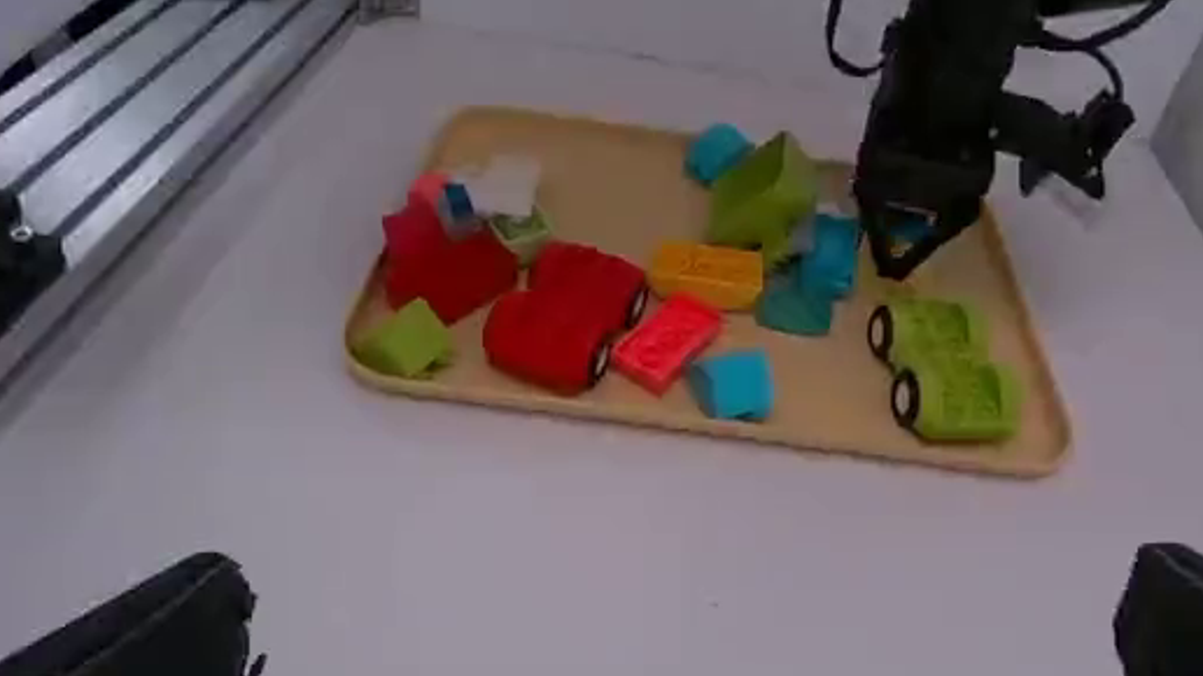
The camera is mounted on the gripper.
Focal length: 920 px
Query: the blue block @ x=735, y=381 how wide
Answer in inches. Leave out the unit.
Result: 1.5
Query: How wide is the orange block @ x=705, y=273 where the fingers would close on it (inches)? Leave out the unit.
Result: 1.4
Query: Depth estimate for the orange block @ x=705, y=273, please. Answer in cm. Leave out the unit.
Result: 51.2
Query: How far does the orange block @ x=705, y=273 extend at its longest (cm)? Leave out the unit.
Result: 6.1
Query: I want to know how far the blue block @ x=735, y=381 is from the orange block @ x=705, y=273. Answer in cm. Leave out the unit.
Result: 8.1
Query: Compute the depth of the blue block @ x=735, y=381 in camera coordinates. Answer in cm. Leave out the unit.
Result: 45.2
